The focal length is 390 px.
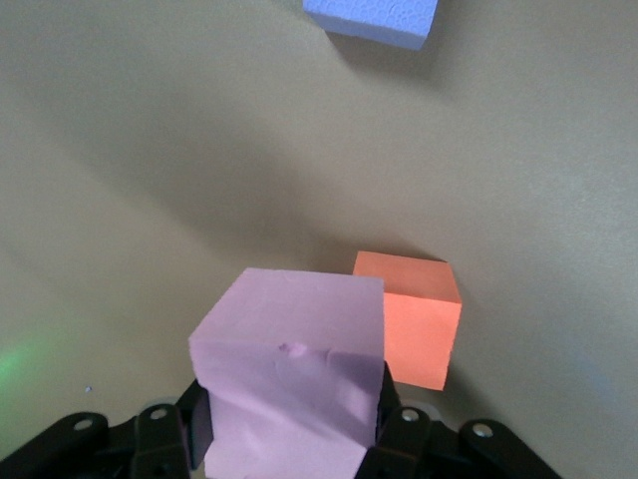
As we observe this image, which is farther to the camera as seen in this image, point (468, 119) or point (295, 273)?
point (468, 119)

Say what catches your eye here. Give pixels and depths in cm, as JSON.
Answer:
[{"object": "orange block", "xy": [409, 319], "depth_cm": 21.8}, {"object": "purple block", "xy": [374, 20], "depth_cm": 17.1}, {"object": "pink block", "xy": [290, 340], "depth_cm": 12.0}]

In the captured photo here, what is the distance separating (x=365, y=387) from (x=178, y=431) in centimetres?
5.4

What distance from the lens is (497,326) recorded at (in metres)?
0.272

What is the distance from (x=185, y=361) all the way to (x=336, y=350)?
0.865 ft

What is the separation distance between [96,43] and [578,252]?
34.7 centimetres

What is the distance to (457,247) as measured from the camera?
0.259 meters

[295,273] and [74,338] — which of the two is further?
[74,338]

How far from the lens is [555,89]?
21.8 centimetres

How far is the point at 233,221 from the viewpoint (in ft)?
0.930

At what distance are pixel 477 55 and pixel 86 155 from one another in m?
0.278

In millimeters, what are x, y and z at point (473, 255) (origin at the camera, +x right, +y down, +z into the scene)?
(101, 8, 259)

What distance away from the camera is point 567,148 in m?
0.227

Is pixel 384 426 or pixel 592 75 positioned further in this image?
pixel 592 75

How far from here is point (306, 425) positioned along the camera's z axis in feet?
0.412

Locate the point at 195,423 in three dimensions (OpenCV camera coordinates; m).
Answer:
(-0.040, 0.057, 0.121)

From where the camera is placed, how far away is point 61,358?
14.35 inches

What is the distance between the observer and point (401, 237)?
26.4 cm
